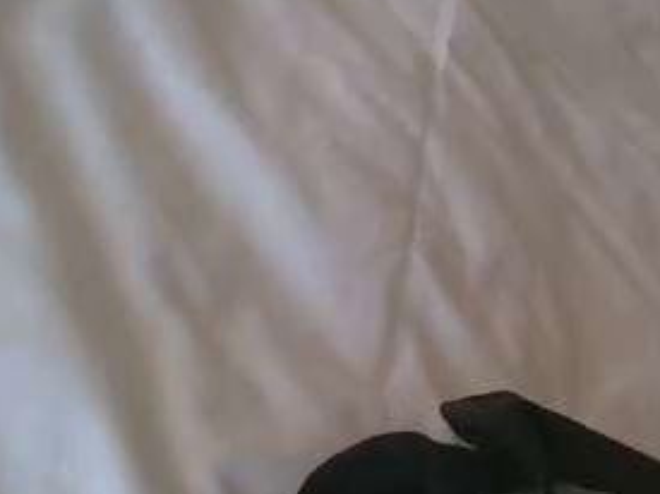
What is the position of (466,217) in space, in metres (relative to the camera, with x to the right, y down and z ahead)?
(0.072, -0.016, 0.494)

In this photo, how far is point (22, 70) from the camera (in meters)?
0.423

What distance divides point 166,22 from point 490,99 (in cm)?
21.3

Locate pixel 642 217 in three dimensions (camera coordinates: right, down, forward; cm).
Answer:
(21.0, -2.1, 61.6)

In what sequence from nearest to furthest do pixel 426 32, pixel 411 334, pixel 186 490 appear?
pixel 186 490
pixel 411 334
pixel 426 32

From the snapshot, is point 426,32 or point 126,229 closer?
point 126,229

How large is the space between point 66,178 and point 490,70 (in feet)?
1.117

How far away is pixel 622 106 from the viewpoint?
0.733 meters

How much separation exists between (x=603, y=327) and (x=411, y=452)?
210mm

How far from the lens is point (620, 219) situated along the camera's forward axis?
0.599 metres

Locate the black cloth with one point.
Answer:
(490, 423)

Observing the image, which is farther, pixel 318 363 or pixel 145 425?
pixel 318 363

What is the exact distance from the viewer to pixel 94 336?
1.105ft

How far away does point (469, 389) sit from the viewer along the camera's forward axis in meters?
0.410

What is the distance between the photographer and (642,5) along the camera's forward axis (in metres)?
0.930

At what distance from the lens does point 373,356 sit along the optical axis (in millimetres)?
396

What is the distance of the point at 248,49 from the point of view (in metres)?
0.519

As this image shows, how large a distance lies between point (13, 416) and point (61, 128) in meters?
0.149
